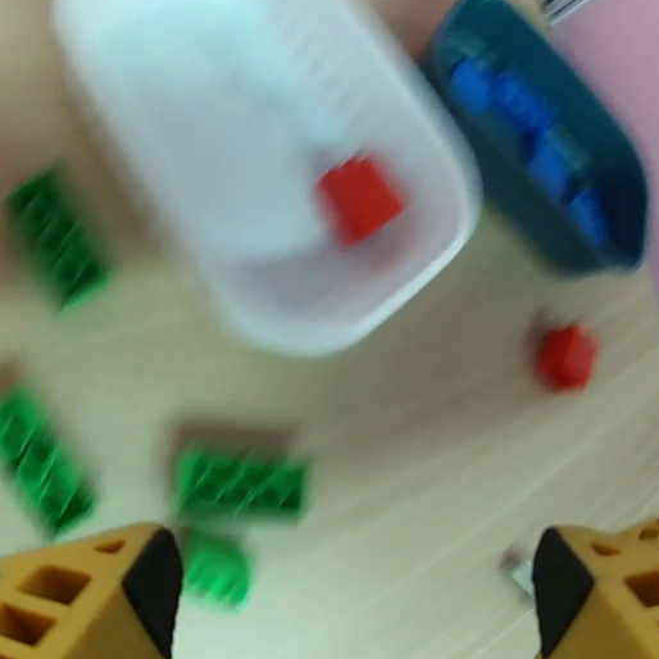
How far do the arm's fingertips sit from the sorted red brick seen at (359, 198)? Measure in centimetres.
23.4 centimetres
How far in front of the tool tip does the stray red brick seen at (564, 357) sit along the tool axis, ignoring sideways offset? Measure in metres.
0.243 metres
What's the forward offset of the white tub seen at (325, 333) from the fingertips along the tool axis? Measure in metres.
0.139 metres
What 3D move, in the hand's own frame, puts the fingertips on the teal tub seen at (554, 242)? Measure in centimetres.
14.8 centimetres right, then 5.8 centimetres down, then 29.5 centimetres forward
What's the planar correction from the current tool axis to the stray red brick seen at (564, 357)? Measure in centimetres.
15.0 centimetres right, then 12.4 centimetres down
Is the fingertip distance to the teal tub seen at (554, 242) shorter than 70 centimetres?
yes
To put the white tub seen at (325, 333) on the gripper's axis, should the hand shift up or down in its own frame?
down
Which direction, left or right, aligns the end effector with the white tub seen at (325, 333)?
left
